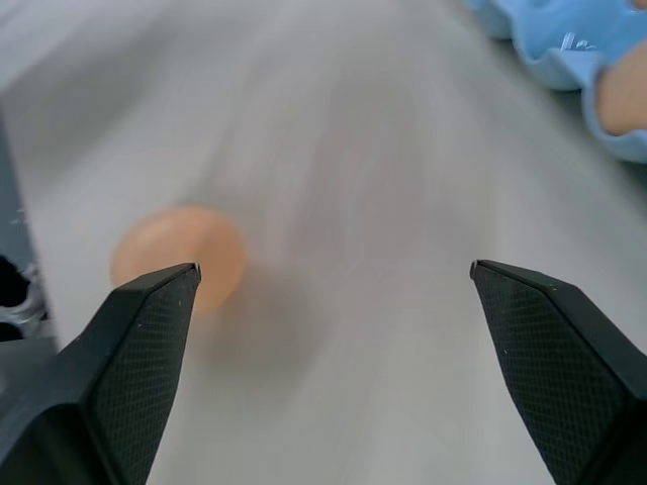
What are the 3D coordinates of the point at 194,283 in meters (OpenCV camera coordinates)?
(-0.031, 0.010, 0.100)

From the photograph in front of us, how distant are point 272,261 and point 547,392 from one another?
116 mm

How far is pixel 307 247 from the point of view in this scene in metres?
0.169

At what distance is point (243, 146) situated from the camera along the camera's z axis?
0.204 meters

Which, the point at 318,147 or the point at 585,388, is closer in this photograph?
the point at 585,388

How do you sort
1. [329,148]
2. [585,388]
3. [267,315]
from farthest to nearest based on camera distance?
[329,148], [267,315], [585,388]

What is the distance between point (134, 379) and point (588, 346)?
7.3cm

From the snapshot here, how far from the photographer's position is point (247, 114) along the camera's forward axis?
0.214 metres

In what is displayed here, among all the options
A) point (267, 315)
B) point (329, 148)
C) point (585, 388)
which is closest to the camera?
point (585, 388)

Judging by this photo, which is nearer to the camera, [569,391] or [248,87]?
[569,391]

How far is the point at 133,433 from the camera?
2.50 inches

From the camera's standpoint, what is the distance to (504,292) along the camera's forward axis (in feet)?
0.284

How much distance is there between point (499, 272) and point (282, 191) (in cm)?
11.5

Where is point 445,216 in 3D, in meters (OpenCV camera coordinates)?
(0.053, -0.011, 0.165)

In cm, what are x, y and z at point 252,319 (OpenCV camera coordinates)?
(-2.6, 3.0, 15.6)

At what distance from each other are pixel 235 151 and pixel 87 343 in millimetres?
155

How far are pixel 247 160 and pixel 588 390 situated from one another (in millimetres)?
170

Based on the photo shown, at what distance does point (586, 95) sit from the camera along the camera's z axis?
153mm

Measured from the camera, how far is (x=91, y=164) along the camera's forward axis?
8.57 inches

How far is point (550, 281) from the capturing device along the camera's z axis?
7.8 centimetres

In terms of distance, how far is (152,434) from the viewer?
0.231 ft

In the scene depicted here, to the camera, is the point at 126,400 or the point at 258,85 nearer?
the point at 126,400

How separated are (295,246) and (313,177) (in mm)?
37
